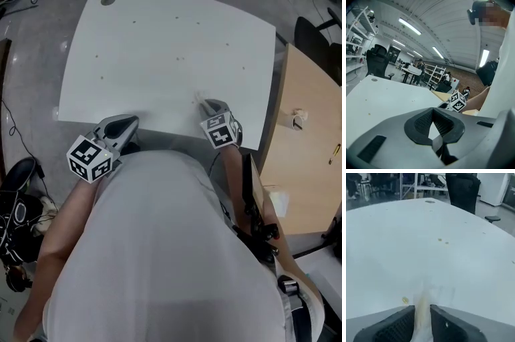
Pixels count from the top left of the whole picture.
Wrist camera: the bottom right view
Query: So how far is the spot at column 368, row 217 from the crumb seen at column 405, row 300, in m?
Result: Somewhere around 0.332 meters.
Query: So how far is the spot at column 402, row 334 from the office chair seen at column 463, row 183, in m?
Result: Somewhere around 1.057 meters.
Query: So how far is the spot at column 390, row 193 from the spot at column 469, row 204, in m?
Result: Somewhere around 3.143 meters.
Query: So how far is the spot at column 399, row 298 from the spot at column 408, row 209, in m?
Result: Somewhere around 0.377 meters.
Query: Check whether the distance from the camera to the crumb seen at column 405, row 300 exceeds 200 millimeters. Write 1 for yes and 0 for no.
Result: 0
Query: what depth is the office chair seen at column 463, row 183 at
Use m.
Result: The depth is 0.760 meters.
